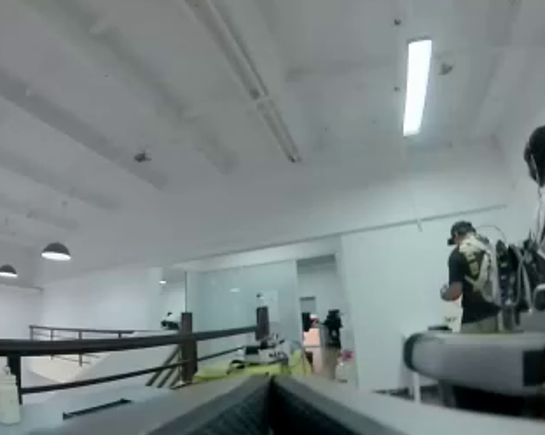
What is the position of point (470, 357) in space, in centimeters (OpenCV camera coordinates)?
(10.4, 7.0, 10.7)

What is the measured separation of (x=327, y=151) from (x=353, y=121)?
70.3 centimetres

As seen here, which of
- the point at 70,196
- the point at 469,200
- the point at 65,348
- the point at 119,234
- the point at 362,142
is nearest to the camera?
the point at 65,348

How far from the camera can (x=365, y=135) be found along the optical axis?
145.11 inches

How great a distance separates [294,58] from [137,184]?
3680 millimetres

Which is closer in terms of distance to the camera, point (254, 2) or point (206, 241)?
point (254, 2)

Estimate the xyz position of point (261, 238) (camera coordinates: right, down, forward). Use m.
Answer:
(-0.169, 0.315, 3.941)

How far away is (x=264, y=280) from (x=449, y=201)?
13.054 feet

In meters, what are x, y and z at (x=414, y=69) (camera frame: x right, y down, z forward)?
(1.177, -1.252, 1.922)

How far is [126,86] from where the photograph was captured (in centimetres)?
255.4

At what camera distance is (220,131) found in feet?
12.22

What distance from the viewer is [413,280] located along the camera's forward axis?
10.220 feet

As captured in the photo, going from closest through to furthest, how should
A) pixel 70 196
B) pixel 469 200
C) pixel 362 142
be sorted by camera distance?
pixel 469 200
pixel 362 142
pixel 70 196

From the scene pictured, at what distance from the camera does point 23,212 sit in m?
4.29

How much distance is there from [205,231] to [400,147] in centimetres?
331.9

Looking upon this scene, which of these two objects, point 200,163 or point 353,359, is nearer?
point 353,359

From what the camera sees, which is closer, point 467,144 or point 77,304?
point 467,144

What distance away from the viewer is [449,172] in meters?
3.29

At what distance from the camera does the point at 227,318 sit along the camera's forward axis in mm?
5697

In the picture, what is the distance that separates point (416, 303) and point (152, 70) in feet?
13.78

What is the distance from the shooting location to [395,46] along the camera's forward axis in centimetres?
231.8

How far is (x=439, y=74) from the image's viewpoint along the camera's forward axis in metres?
1.92

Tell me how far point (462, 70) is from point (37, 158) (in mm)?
6107
